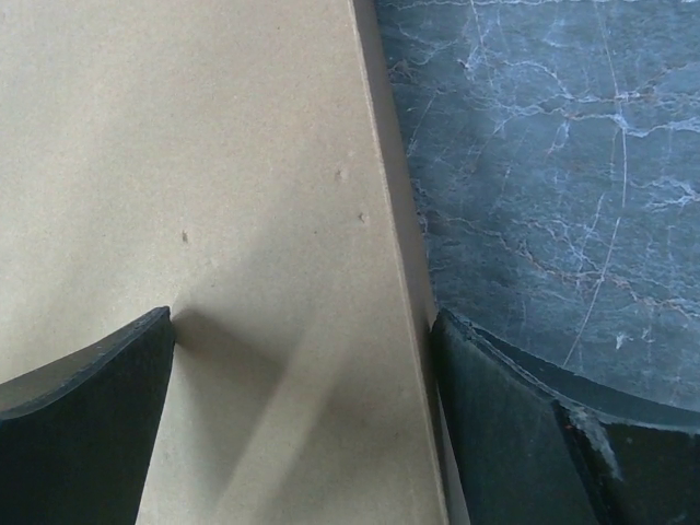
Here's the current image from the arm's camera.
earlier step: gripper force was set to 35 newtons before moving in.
Q: Find the distance between the box at (174, 164) and the surface at (149, 253). In centimeters, please.
A: Approximately 3.1 cm
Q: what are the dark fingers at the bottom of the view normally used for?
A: they're used for gripping and picking things up.
Q: I'm trying to tell which is farther from the camera, the surface at (575, 260) or the surface at (606, 403).
A: The surface at (575, 260)
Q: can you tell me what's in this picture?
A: a close-up of a flat tan, cardboard-like surface with a raised edge next to a scuffed blue-grey surface, with two dark gripper fingers at the bottom.
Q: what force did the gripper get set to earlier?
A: it was set to 35 newtons.
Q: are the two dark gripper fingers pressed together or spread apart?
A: they're spread apart, with a gap between them.
